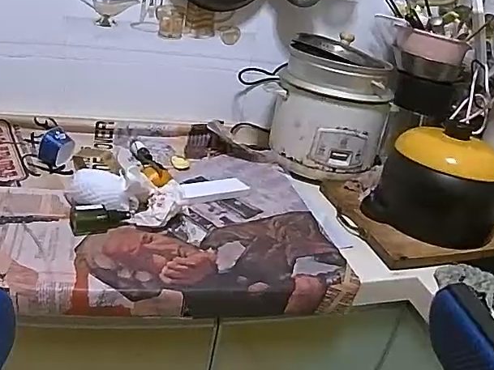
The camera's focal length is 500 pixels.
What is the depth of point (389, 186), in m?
0.856
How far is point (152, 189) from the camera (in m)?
0.816
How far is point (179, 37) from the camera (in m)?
1.081
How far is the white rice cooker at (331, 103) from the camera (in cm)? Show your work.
True size ≈ 27.9 cm
Edge pixels: (327, 179), (336, 40)
Size in the image = √((336 - 327)² + (179 - 40)²) = 139 px
Depth = focal length × true size / size in the image = 500 × 27.9 / 139 = 100.4 cm
